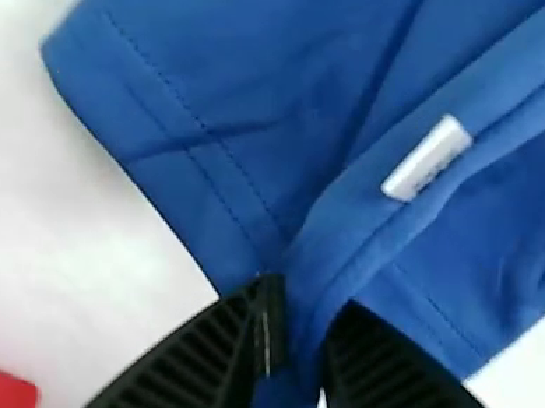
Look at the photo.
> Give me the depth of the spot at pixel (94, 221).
Roughly 7.8 inches.
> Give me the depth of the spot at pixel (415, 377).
Roughly 3.9 inches.
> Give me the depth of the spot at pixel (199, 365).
Roughly 4.1 inches.
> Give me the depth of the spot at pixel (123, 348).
Roughly 8.8 inches.
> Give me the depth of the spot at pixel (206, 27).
Roughly 6.4 inches.
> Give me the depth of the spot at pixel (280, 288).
Roughly 5.0 inches.
